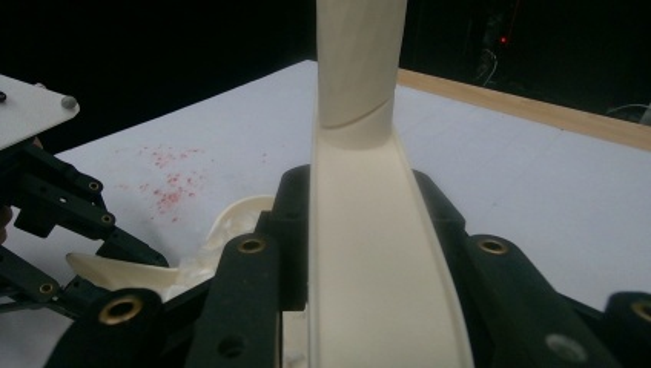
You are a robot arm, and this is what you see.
**Find the distance between the spot at x=492, y=124 and the camera. Answer in inches. Answer in JSON.**
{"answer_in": 13.9}

**For the pan at x=231, y=223 and the cream brush at x=376, y=259, which is farther from the camera? Answer in JSON.**
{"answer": "pan"}

**Is the camera more than 4in away from the spot at x=390, y=213? Answer in JSON.**
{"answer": false}

